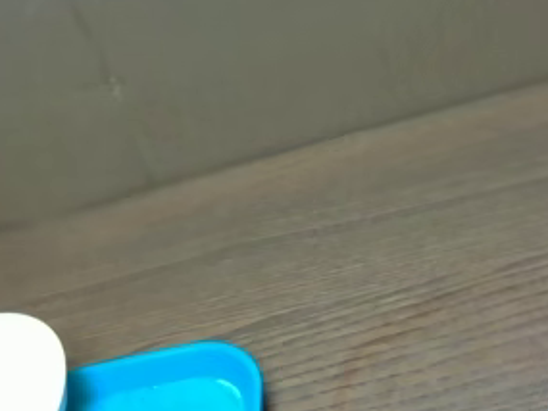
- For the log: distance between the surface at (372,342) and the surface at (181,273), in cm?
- 18.1cm
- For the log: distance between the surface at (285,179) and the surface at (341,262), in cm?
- 15.2cm
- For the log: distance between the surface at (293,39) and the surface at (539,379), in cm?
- 35.2cm
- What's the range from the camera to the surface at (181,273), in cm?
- 49.0cm
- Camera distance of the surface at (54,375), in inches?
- 14.5in
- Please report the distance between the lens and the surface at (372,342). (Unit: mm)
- 364mm
